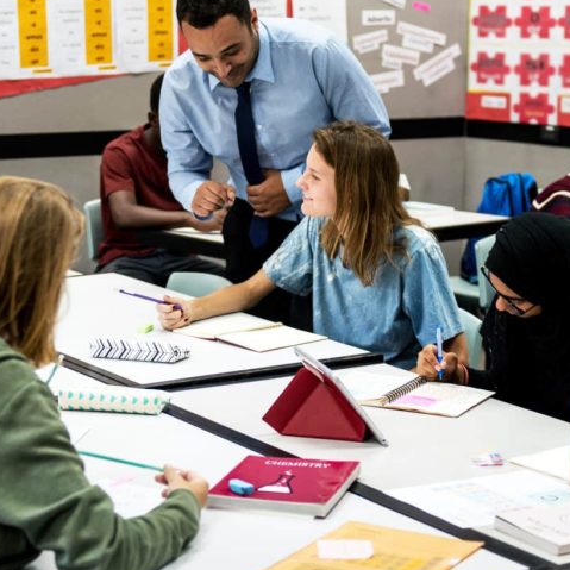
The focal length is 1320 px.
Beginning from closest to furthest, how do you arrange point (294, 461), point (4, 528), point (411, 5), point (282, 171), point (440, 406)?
point (4, 528)
point (294, 461)
point (440, 406)
point (282, 171)
point (411, 5)

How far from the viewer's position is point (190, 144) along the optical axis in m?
4.04

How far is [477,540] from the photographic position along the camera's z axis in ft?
6.26

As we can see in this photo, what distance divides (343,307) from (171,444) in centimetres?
99

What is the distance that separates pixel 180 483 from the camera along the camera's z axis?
2054mm

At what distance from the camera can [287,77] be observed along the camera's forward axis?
3776 mm

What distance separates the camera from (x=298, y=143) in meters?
3.85

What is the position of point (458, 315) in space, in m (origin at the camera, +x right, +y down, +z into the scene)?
(0.42, 0.08, 3.21)

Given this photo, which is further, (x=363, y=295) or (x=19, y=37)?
(x=19, y=37)

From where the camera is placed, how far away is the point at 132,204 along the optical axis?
15.7 ft

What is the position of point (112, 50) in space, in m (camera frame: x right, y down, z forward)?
(-0.71, -0.96, 5.37)

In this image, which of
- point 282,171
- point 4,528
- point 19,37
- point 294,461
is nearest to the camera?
point 4,528

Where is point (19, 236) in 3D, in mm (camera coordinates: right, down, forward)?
(-352, -65, 1747)

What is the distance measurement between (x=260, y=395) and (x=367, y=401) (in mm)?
228

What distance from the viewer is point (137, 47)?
542 centimetres

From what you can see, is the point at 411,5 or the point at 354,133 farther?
the point at 411,5

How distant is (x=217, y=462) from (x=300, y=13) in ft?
12.6

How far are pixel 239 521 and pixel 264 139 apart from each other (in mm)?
2004

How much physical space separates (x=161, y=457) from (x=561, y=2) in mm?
4047

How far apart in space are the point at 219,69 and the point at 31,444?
208 cm

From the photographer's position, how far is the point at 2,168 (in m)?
5.20

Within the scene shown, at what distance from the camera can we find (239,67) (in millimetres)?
3661

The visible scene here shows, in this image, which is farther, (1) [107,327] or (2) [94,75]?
(2) [94,75]
